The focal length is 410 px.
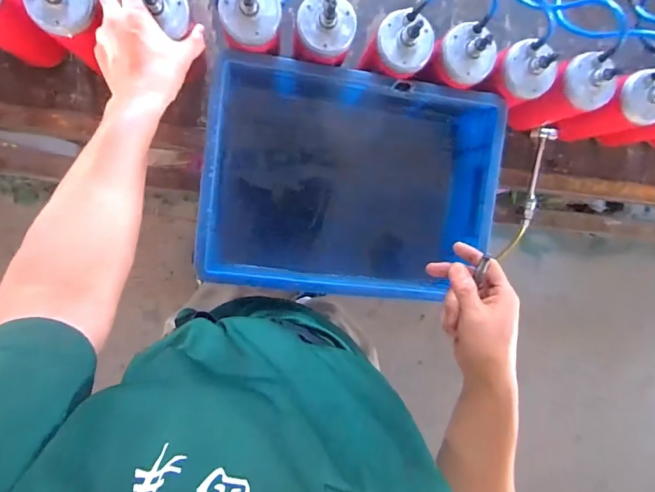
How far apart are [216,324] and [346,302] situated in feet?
3.64

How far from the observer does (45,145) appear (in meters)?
0.62

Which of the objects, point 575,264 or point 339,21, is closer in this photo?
point 339,21

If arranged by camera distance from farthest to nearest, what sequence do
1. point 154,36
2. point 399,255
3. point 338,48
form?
point 399,255
point 338,48
point 154,36

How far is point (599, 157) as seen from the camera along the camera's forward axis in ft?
2.52

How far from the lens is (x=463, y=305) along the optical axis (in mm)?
457

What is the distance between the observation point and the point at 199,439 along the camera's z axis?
0.896ft

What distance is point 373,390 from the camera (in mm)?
433

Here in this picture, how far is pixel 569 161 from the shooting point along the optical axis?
729mm

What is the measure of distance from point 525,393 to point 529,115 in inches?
73.78

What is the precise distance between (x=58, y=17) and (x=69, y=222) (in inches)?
9.69

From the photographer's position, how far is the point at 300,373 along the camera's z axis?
40.3cm

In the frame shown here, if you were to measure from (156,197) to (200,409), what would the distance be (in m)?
1.11

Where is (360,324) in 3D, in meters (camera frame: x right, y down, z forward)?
(0.127, 0.302, 1.584)

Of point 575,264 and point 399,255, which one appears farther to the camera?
point 575,264

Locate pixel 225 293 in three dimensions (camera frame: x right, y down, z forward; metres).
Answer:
(-0.189, 0.088, 0.759)

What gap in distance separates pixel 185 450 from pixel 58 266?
215 mm

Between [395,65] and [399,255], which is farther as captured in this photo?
[399,255]

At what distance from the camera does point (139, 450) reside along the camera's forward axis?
0.26 metres

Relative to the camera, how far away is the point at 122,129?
43.3 centimetres

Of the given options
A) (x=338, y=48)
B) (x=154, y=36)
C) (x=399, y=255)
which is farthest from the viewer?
(x=399, y=255)

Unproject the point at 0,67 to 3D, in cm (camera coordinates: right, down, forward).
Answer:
(-47.4, -25.9, 59.4)

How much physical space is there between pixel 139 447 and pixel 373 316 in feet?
4.46
